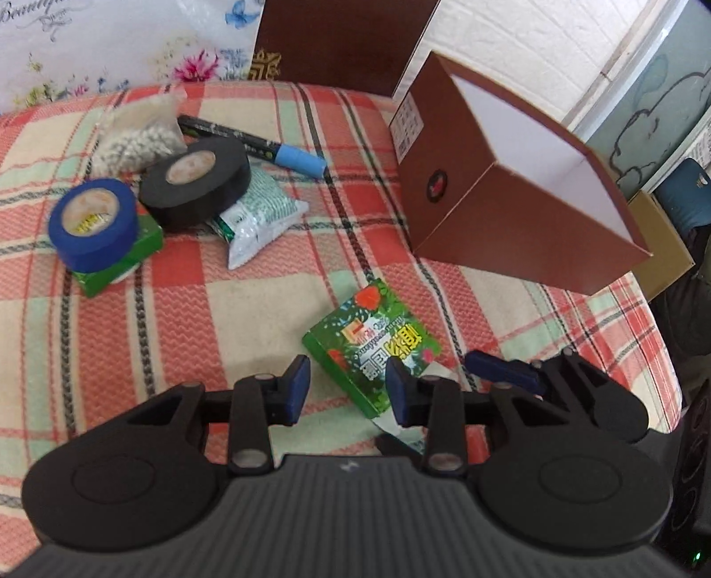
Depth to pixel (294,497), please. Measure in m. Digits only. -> 0.049
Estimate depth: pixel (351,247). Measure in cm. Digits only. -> 23.5
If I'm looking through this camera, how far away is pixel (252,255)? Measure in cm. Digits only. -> 19.8
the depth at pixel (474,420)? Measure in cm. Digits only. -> 9.2
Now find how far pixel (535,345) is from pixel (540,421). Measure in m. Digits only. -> 0.208
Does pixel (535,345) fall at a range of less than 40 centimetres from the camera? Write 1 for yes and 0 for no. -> 1
